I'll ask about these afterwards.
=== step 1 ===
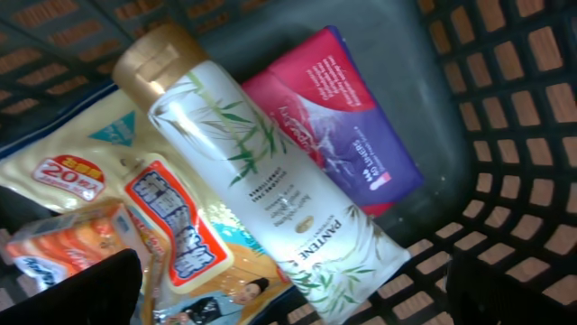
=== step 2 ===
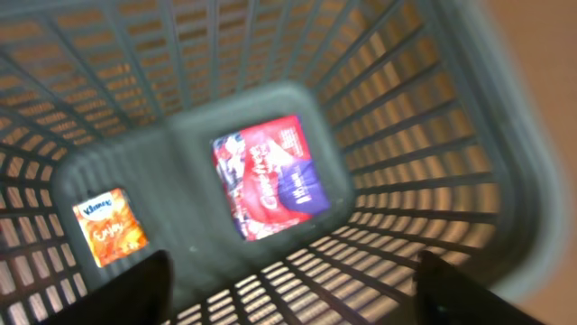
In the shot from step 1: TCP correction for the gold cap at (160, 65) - 63 millimetres to the left, then 52 millimetres up
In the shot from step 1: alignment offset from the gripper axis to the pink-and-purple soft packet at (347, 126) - 39 millimetres to the right, then 8 millimetres up
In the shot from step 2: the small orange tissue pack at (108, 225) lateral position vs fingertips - 207 millimetres to the left
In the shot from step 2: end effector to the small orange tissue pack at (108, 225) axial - 196 millimetres
